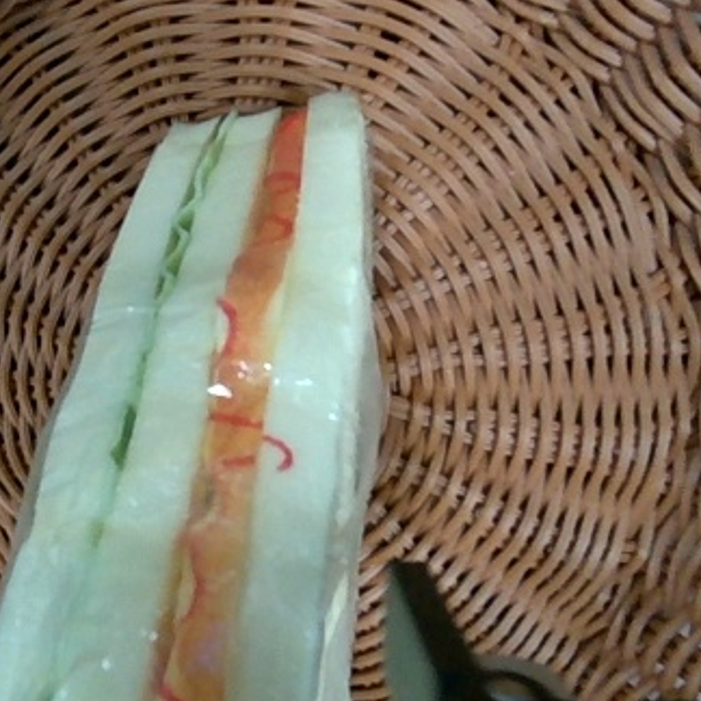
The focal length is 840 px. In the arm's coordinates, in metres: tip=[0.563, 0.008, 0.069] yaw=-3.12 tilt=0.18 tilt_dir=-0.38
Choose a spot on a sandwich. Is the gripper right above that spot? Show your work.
Sandwich: at (193, 537)
Spot straight below the gripper: (166, 580)
Error right in the picture ~ 0.012 m
Error up in the picture ~ 0.023 m
Picture right, in the arm's axes = (cos(yaw), sin(yaw)) = (cos(-3.12), sin(-3.12)) = (-1.000, -0.022)
Picture up, in the arm's axes = (-sin(yaw), cos(yaw)) = (0.022, -1.000)
Move = error right * picture right + error up * picture up = 0.012 * (-1.000, -0.022) + 0.023 * (0.022, -1.000) = (-0.011, -0.023) m
New position = tip + move = (0.563, 0.008) + (-0.011, -0.023) = (0.552, -0.015) m
Distance to move = sqrt((-0.011)**2 + (-0.023)**2) = 0.025 m
Lined up (within 0.02 m)? 0.025 >= 0.02, so no
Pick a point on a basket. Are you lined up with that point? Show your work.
Basket: at (615, 215)
Spot straight below the gripper: (166, 580)
Error right in the picture ~ 0.095 m
Error up in the picture ~ 0.071 m
Picture right, in the arm's axes = (cos(yaw), sin(yaw)) = (cos(-3.12), sin(-3.12)) = (-1.000, -0.022)
Picture up, in the arm's axes = (-sin(yaw), cos(yaw)) = (0.022, -1.000)
Move = error right * picture right + error up * picture up = 0.095 * (-1.000, -0.022) + 0.071 * (0.022, -1.000) = (-0.093, -0.073) m
New position = tip + move = (0.563, 0.008) + (-0.093, -0.073) = (0.470, -0.065) m
Distance to move = sqrt((-0.093)**2 + (-0.073)**2) = 0.118 m
Lined up (within 0.02 m)? 0.118 >= 0.02, so no
